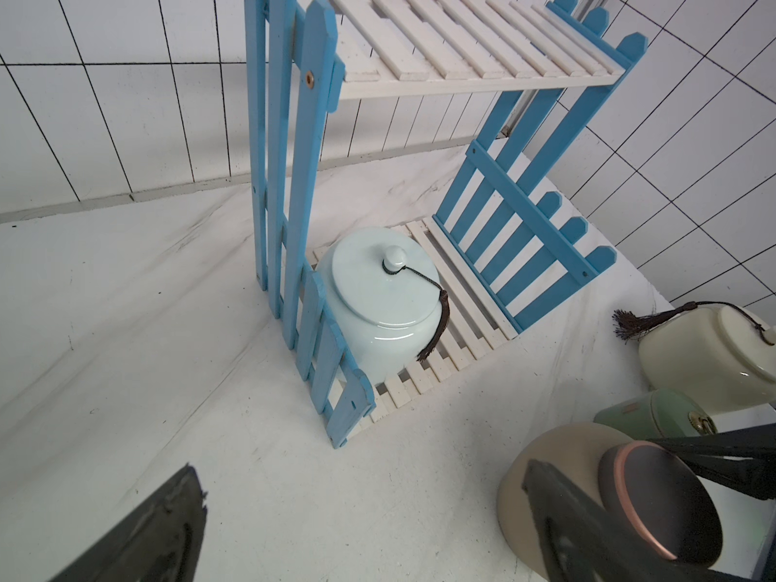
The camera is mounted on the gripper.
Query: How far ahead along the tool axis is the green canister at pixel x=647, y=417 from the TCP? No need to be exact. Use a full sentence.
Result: Counting only the direction the gripper points, the green canister at pixel x=647, y=417 is ahead of the jaw tips by 19 cm.
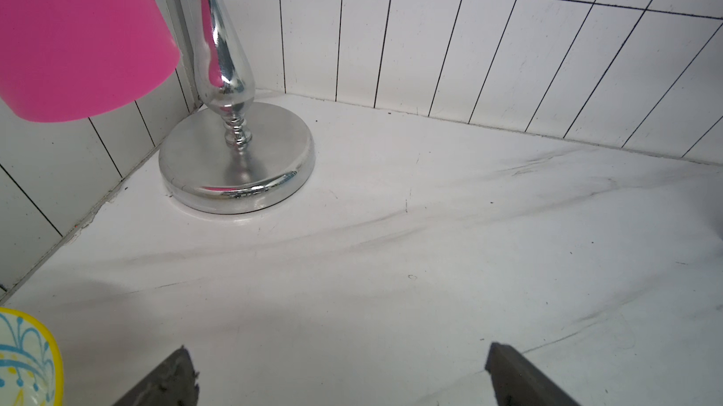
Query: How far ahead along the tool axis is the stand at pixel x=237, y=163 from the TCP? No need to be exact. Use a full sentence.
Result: Counting only the direction the gripper points, the stand at pixel x=237, y=163 is ahead of the jaw tips by 19 cm.
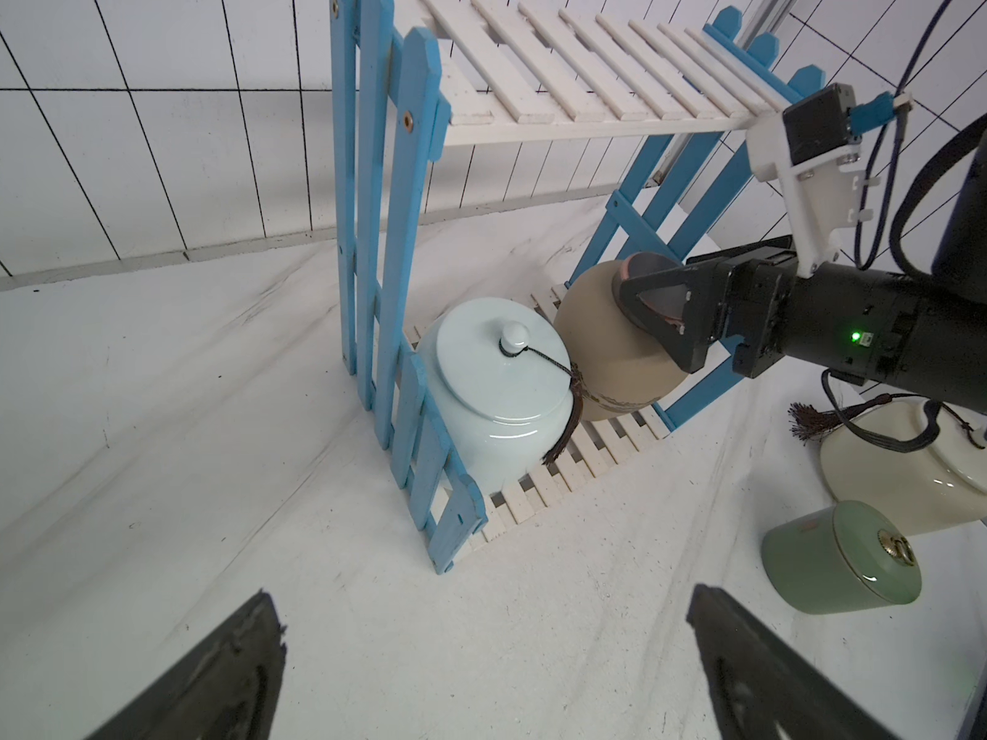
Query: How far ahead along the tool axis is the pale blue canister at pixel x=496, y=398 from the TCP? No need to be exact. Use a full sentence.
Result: Counting only the direction the gripper points, the pale blue canister at pixel x=496, y=398 is ahead of the jaw tips by 16 cm.
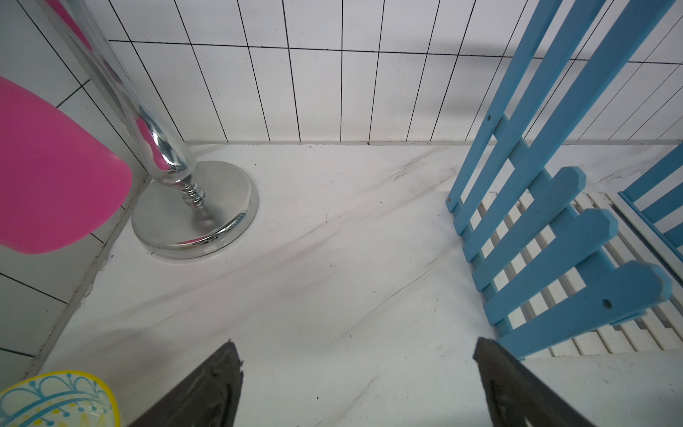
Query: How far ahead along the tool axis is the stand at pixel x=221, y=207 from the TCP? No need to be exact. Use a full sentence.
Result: Counting only the direction the gripper points, the stand at pixel x=221, y=207 is ahead of the jaw tips by 22 cm.
